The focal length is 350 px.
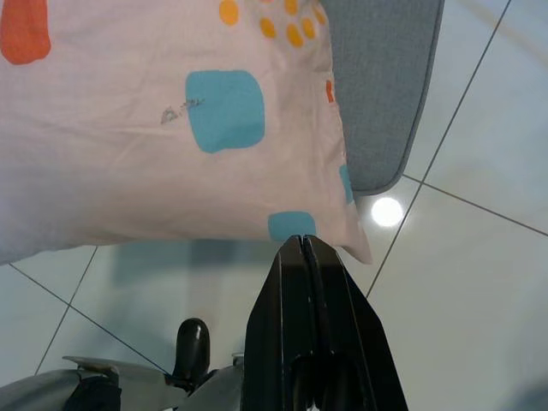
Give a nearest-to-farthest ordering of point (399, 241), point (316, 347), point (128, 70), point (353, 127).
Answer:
1. point (316, 347)
2. point (128, 70)
3. point (353, 127)
4. point (399, 241)

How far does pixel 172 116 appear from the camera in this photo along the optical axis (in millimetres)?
206

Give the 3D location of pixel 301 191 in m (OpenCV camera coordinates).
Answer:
(0.017, -0.006, 0.214)

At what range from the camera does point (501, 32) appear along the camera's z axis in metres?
0.686

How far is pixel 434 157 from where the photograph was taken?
0.666m

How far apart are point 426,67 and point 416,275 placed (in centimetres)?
44.8

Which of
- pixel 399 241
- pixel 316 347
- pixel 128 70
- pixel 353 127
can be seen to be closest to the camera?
pixel 316 347

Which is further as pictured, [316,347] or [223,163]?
[223,163]

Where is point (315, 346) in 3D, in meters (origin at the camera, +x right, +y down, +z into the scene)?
(0.008, 0.029, 0.069)

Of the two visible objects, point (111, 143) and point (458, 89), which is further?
point (458, 89)

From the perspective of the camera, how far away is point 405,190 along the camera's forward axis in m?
0.686

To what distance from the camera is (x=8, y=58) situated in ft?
0.711

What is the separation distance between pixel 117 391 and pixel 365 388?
1.474ft

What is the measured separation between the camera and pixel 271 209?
219 mm

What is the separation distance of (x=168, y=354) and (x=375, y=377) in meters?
0.757

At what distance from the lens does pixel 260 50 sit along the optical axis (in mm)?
207

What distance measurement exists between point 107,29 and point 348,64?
20.6 centimetres

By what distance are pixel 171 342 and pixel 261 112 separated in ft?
2.151

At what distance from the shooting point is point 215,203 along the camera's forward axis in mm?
222

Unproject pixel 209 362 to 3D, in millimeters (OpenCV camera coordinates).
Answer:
(-133, 327, 696)

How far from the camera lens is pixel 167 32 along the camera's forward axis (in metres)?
0.203

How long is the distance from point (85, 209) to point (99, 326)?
673 mm

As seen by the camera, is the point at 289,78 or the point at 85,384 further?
the point at 85,384
